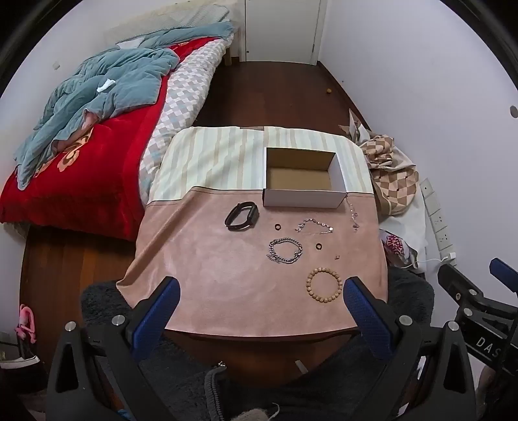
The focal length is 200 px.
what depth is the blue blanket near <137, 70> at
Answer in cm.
55.0 centimeters or so.
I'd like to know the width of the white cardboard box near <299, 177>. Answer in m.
Best guess: 0.194 meters.
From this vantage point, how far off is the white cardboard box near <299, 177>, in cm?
Roughly 48.7 centimeters.
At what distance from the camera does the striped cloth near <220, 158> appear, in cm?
49.9 centimeters.
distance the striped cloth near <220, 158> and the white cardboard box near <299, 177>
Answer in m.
They're about 0.212 meters apart.
